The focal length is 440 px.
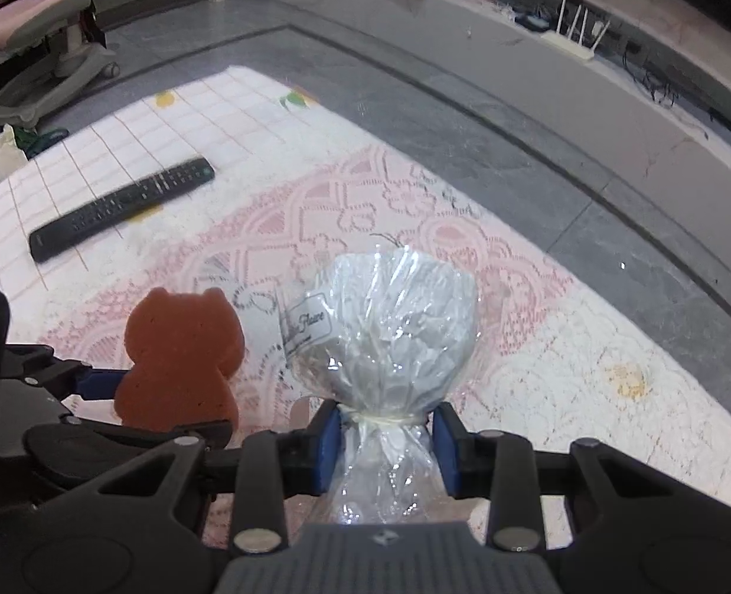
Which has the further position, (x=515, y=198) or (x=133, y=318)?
(x=515, y=198)

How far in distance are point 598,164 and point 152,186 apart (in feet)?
4.69

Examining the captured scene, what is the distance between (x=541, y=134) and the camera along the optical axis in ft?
4.57

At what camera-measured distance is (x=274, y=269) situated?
0.39 metres

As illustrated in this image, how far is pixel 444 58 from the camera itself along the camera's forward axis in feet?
5.09

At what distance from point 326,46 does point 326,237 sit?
156.4cm

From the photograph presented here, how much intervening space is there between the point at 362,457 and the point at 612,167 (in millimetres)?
1558

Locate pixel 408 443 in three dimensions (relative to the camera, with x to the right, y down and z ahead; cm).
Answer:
(1.1, 4.0, 11.6)

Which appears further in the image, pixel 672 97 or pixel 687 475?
pixel 672 97

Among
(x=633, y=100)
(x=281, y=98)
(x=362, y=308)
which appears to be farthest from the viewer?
(x=633, y=100)

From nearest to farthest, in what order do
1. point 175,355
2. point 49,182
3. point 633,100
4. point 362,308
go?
1. point 362,308
2. point 175,355
3. point 49,182
4. point 633,100

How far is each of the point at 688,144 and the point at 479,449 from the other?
148.0cm

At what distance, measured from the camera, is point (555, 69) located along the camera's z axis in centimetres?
126.6

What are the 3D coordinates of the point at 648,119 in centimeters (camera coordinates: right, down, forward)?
(90.0, -58.4, 112.3)

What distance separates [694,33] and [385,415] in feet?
5.53

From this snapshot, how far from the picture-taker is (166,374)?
0.23m

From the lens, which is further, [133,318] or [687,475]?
[687,475]

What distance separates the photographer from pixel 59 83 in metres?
1.27

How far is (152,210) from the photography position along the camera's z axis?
41.6cm

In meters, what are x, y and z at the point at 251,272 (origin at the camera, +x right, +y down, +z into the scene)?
(-0.101, -0.022, 0.380)

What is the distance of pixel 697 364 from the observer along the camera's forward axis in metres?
0.89

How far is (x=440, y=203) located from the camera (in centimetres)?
46.8

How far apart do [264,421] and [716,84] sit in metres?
1.72
